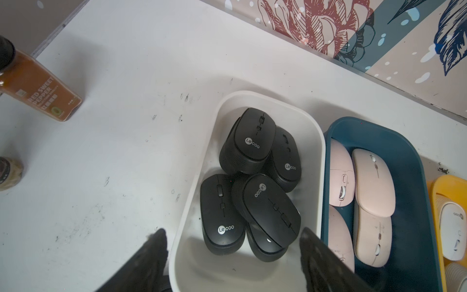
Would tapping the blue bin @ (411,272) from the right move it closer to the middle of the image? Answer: yes
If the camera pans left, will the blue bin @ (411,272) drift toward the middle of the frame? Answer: no
